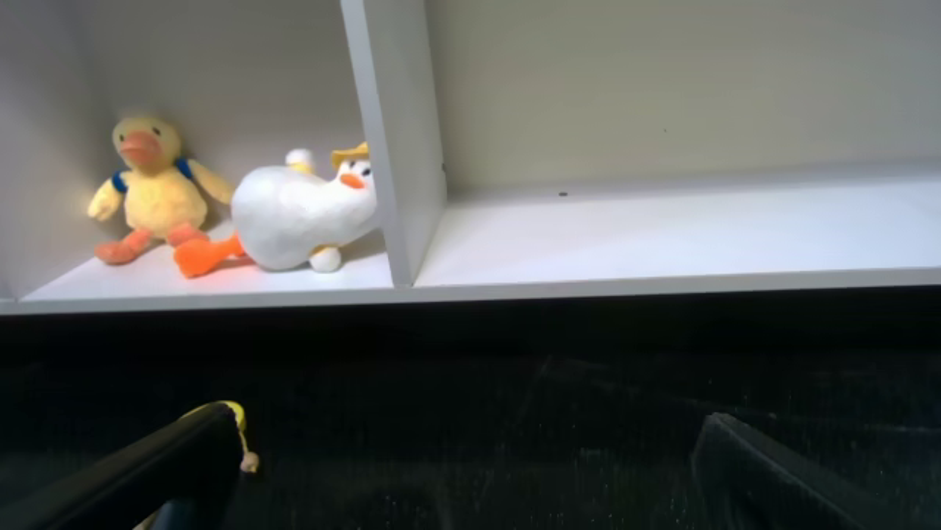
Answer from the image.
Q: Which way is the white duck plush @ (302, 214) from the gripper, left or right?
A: Left
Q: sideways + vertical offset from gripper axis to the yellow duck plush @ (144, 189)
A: 11.2 inches left and 2.4 inches down
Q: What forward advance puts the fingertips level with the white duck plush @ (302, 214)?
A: 9.5 inches
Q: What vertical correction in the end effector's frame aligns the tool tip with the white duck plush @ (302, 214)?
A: 2.1 inches down
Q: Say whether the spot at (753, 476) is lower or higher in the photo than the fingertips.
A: Lower
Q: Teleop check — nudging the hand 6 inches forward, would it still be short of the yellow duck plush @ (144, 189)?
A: Yep
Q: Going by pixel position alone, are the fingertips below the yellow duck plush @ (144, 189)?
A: Yep
